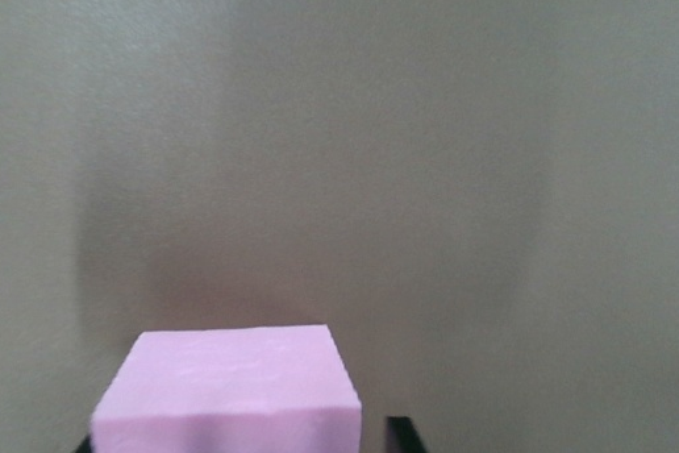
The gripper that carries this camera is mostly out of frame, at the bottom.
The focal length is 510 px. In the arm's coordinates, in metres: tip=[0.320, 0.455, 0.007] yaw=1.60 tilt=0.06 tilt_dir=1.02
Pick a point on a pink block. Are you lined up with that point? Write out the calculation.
Pink block: at (225, 432)
Spot straight below the gripper: (255, 432)
Gap right in the image ≈ -0.006 m
Gap up in the image ≈ 0.025 m
Image right, in the arm's axes = (cos(yaw), sin(yaw)) = (cos(1.60), sin(1.60)) = (-0.029, 1.000)
Image up, in the arm's axes = (-sin(yaw), cos(yaw)) = (-1.000, -0.029)
Move = gap right × image right + gap up × image up = -0.006 × (-0.029, 1.000) + 0.025 × (-1.000, -0.029) = (-0.025, -0.007) m
Target = tip + move = (0.320, 0.455) + (-0.025, -0.007) = (0.295, 0.448) m
Distance to move = √((-0.025)² + (-0.007)²) = 0.026 m
Lined up (within 0.02 m)? 0.026 ≥ 0.02, so no
